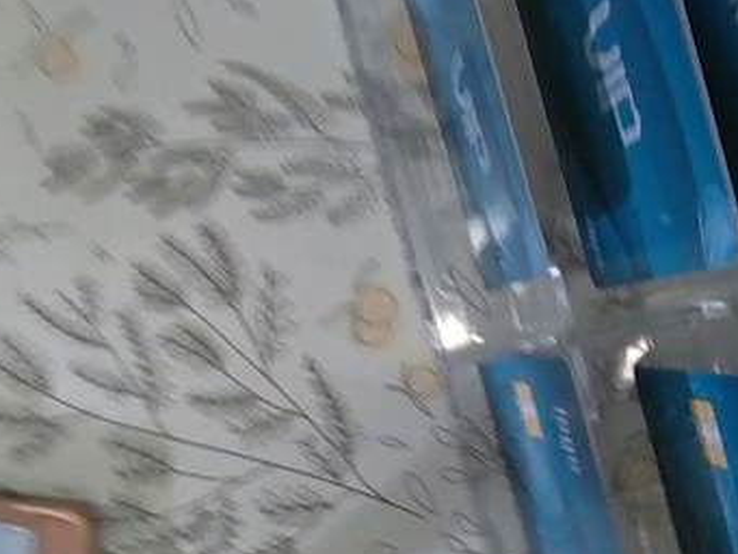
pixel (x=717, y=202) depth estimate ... 11.4 centimetres
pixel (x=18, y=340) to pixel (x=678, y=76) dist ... 16.9 centimetres
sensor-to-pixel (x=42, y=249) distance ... 21.2 centimetres
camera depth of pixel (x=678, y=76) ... 11.6 centimetres
